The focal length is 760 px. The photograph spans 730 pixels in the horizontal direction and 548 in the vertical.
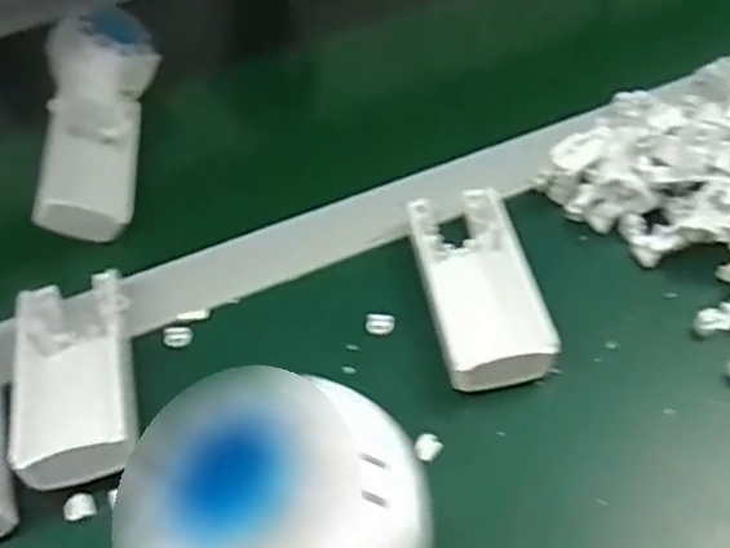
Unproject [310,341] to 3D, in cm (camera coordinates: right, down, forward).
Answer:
(-2.6, 3.3, 36.8)

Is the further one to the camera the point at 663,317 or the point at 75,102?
the point at 75,102

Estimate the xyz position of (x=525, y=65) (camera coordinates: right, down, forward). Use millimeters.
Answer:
(367, -478, 1736)

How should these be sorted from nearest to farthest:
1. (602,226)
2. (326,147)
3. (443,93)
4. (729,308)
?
(729,308), (602,226), (326,147), (443,93)

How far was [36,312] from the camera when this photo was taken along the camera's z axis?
0.36m

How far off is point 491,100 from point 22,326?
1.52 meters

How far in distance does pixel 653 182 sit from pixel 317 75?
3.632 ft

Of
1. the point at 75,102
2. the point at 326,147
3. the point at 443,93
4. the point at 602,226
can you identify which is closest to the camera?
the point at 602,226

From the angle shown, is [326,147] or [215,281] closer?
[215,281]

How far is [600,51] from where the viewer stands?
5.761 ft

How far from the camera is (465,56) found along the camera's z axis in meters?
1.67

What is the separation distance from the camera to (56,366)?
0.35 m

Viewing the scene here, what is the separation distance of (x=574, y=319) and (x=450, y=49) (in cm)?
138.4

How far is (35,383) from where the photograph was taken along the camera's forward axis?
33.4 cm

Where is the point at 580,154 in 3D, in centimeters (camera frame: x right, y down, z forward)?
(11.3, -6.3, 39.8)

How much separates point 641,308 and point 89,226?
0.956ft

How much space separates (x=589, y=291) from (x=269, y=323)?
15.8 cm

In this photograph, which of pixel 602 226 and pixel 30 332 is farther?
pixel 602 226

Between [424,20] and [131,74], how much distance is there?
1.20 meters

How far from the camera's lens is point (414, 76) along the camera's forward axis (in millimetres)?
1606

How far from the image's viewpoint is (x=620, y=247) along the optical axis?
0.39 metres

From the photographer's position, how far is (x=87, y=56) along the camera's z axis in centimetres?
47.3

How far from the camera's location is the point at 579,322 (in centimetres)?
36.0
